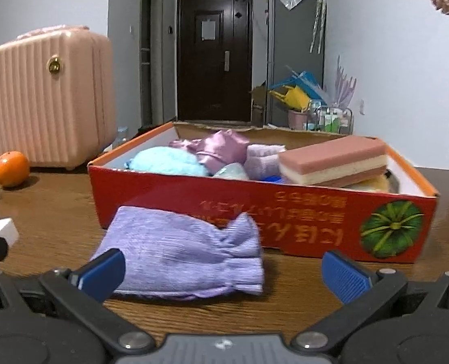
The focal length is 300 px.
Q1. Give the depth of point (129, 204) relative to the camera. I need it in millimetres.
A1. Looks like 277 mm.

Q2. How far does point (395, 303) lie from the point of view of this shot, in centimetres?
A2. Looks like 7.7 cm.

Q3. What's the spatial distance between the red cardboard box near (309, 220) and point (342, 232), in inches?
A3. It's about 1.2 in.

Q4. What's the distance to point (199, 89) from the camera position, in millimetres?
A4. About 4649 mm from the camera.

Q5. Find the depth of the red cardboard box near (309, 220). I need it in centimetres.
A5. 24.4 cm from the camera.

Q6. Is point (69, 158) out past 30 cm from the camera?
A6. Yes.

